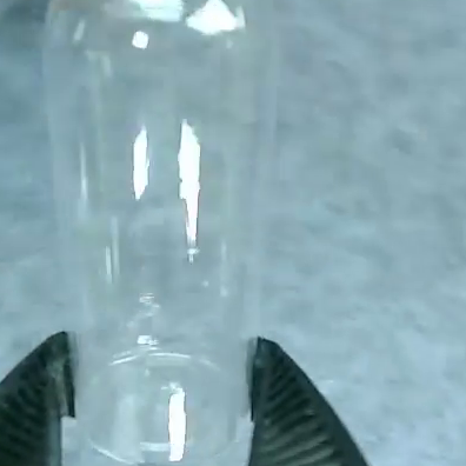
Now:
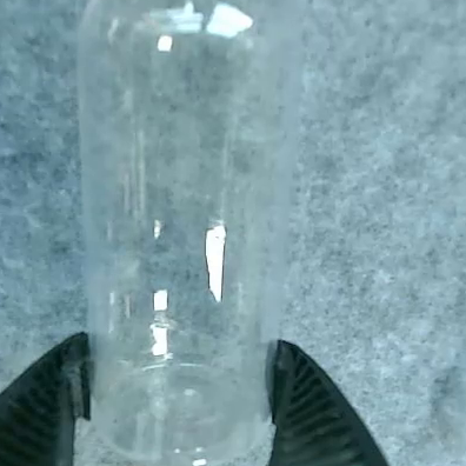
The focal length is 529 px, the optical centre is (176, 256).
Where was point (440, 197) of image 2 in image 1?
out of view
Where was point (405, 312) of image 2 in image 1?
out of view
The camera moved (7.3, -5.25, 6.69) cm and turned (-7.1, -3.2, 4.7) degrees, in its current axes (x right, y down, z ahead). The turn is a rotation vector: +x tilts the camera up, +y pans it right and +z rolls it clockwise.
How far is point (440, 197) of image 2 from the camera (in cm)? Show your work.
Same point in image 1: out of view, so can't triangulate
Estimated depth ≈ 12.9 cm
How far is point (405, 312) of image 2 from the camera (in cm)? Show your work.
Same point in image 1: out of view, so can't triangulate
Estimated depth ≈ 13.9 cm
